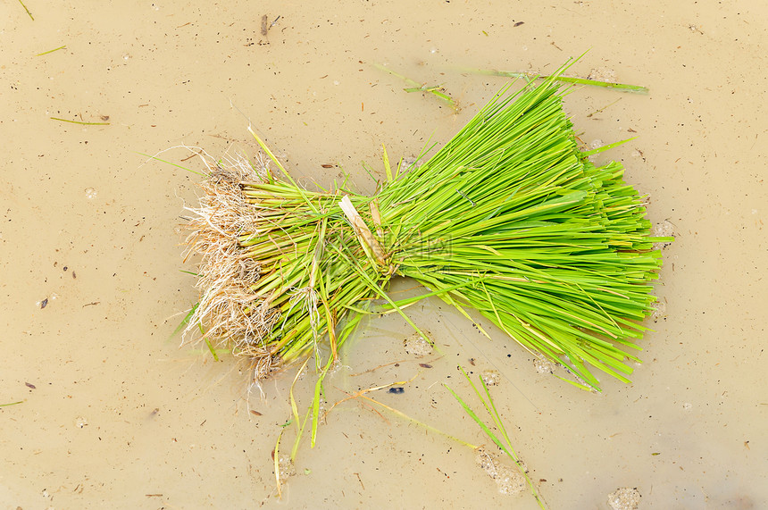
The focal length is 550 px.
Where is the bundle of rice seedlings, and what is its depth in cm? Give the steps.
Position in the image: (438, 238)
Endpoints: (192, 252), (656, 238)
Span in pixels = √((656 - 192)² + (252 - 238)²) = 464 px
True span ≈ 33.0 cm
Distance = focal length · true span / span in pixels = 550 · 33.0 / 464 = 39.1 cm
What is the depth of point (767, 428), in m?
0.42
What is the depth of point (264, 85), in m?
0.46
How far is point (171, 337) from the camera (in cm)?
43.2
